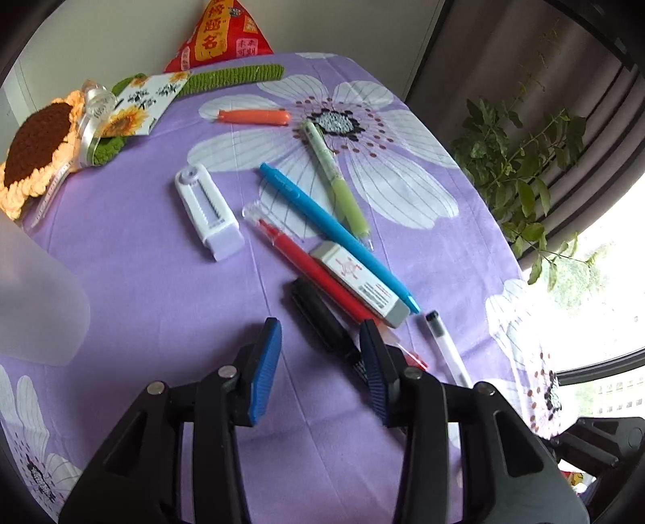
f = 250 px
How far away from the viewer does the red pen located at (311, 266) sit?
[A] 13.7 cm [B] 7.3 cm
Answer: A
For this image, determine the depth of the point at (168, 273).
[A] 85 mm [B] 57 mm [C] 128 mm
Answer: C
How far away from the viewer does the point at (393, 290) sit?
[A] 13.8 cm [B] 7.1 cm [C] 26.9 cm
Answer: A
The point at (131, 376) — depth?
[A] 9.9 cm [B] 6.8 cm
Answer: A
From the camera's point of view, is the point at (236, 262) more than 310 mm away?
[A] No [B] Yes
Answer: A
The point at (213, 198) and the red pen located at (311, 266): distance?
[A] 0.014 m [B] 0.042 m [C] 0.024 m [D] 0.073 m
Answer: D
